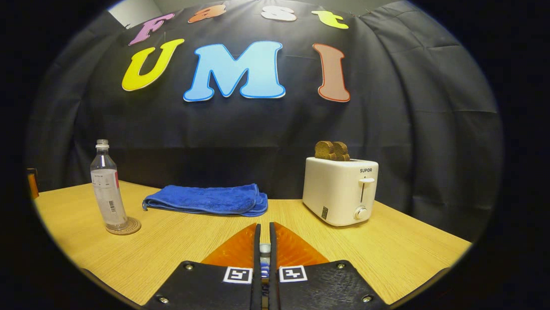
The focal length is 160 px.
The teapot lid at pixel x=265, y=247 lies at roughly 0.101 m from the camera.
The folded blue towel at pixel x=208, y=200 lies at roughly 0.384 m from the camera.
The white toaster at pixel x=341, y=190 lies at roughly 0.299 m from the camera.
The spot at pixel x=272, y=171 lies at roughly 0.512 m from the camera.
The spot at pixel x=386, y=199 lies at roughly 0.506 m from the camera.
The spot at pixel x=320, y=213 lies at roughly 0.348 m from the camera.
